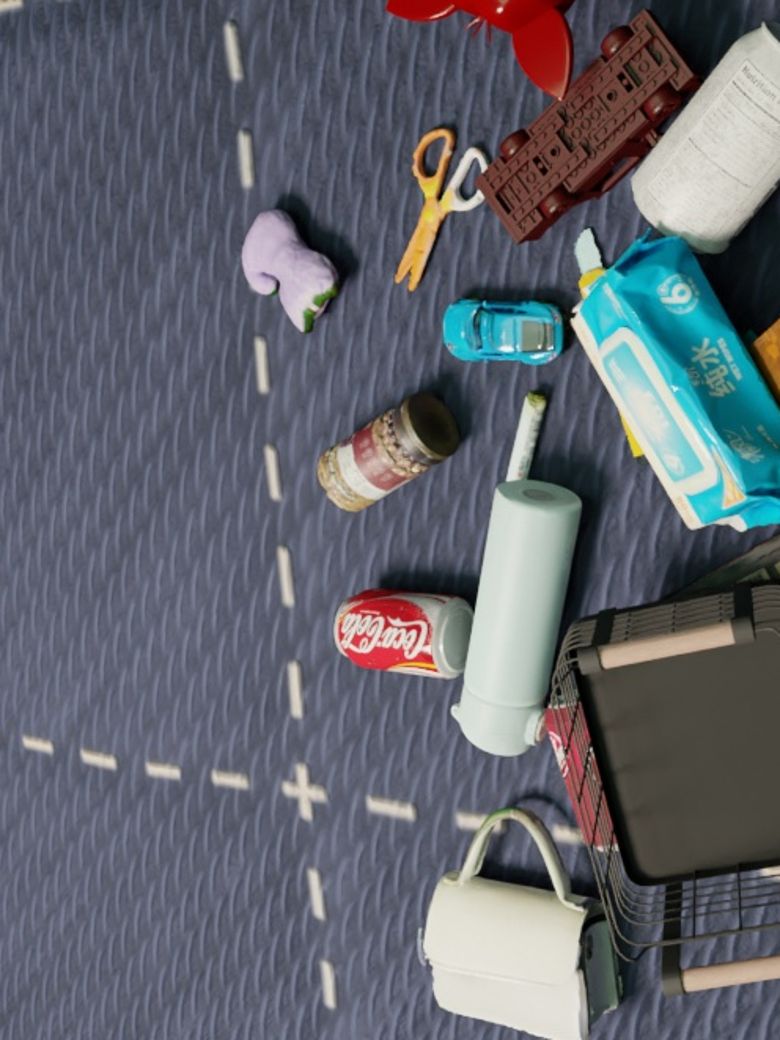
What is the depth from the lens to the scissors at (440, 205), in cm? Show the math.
Edge pixels: (442, 126), (417, 289)
Physical span parallel to the image plane: about 12.4 cm
Apparent span = sqrt((442 - 417)^2 + (289 - 126)^2) = 165 px
Focal length: about 1440 px
Distance = focal length * physical span / apparent span = 1440 * 12.4 / 165 = 108.2 cm
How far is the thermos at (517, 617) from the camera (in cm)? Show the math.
Edge pixels: (545, 483), (491, 754)
Physical span parallel to the image plane: about 20.9 cm
Apparent span = sqrt((545 - 491)^2 + (754 - 483)^2) = 276 px
Distance = focal length * physical span / apparent span = 1440 * 20.9 / 276 = 109.0 cm
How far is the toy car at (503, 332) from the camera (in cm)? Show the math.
Edge pixels: (442, 329), (564, 334)
Physical span parallel to the image plane: about 9.0 cm
Apparent span = sqrt((564 - 442)^2 + (334 - 329)^2) = 122 px
Distance = focal length * physical span / apparent span = 1440 * 9.0 / 122 = 106.2 cm
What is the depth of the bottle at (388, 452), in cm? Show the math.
Edge pixels: (325, 495), (451, 412)
Physical span parallel to the image plane: about 11.8 cm
Apparent span = sqrt((451 - 325)^2 + (495 - 412)^2) = 151 px
Distance = focal length * physical span / apparent span = 1440 * 11.8 / 151 = 112.5 cm
